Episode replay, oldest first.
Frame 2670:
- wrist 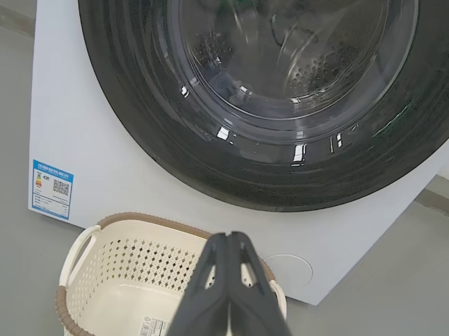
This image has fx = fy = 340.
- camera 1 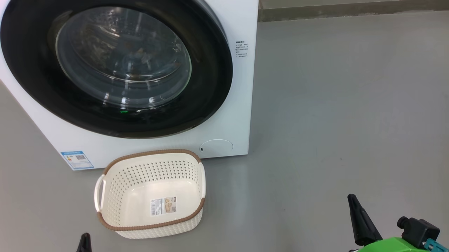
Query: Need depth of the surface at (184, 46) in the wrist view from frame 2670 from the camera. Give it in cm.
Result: Roughly 44.1 centimetres.
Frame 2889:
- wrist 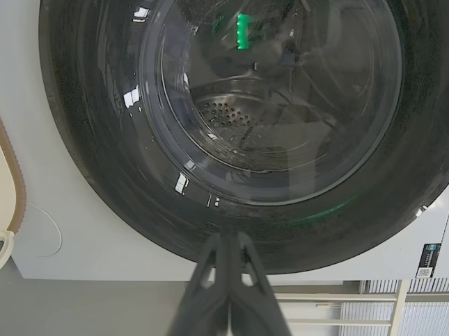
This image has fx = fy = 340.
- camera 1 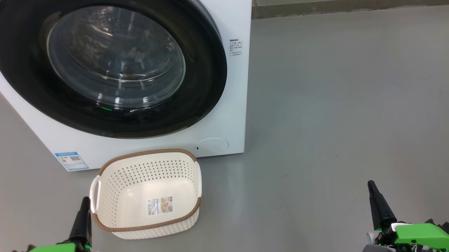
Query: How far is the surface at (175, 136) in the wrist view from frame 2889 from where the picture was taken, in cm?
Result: Roughly 44.0 centimetres.
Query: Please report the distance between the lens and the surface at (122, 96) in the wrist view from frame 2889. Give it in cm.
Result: Roughly 38.8 centimetres.
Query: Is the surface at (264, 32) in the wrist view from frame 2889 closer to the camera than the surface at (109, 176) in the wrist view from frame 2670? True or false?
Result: True.
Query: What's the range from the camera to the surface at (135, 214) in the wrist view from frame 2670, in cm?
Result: Roughly 51.7 centimetres.
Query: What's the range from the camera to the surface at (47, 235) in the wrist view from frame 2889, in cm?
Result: Roughly 51.0 centimetres.
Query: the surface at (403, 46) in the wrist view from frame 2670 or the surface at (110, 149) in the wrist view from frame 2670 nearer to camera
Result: The surface at (403, 46) in the wrist view from frame 2670.
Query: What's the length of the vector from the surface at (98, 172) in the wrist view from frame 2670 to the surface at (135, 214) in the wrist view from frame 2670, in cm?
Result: Roughly 8.7 centimetres.
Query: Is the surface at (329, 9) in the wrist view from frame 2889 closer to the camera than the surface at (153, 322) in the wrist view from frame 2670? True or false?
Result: True.
